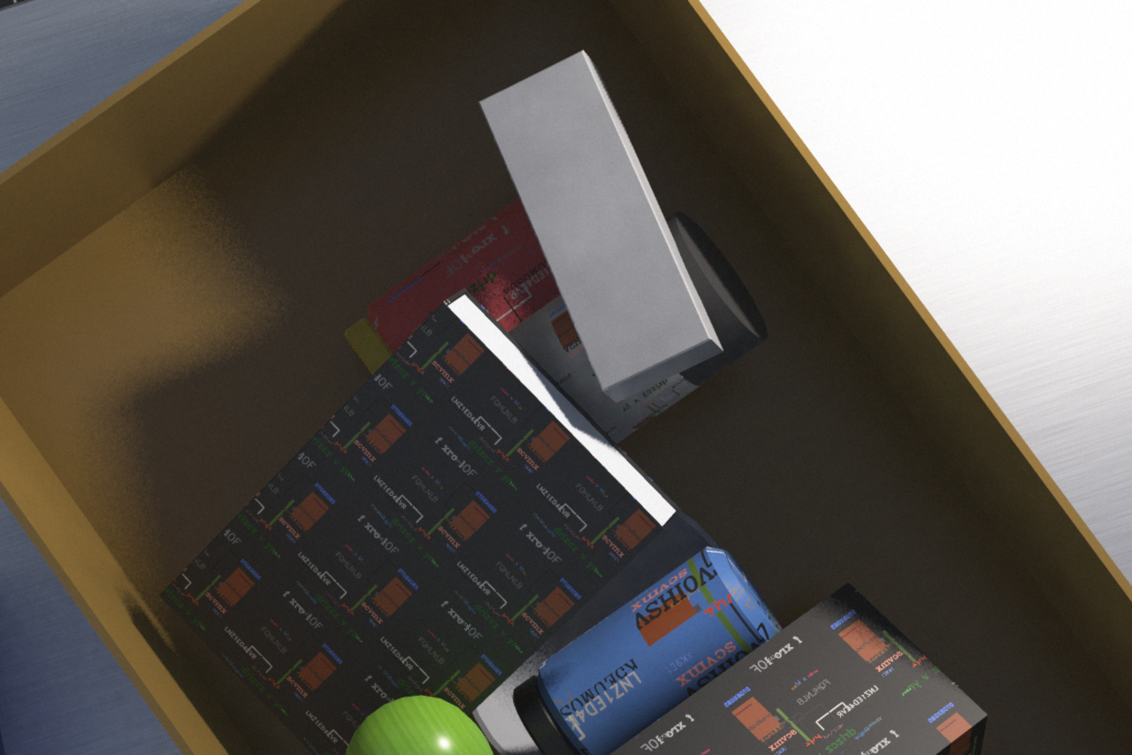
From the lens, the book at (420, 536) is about 5 ft away.
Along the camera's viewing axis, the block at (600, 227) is 5 ft out.
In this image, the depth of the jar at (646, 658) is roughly 5 ft.
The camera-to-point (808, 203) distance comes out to 5 ft.
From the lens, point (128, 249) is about 5 ft away.
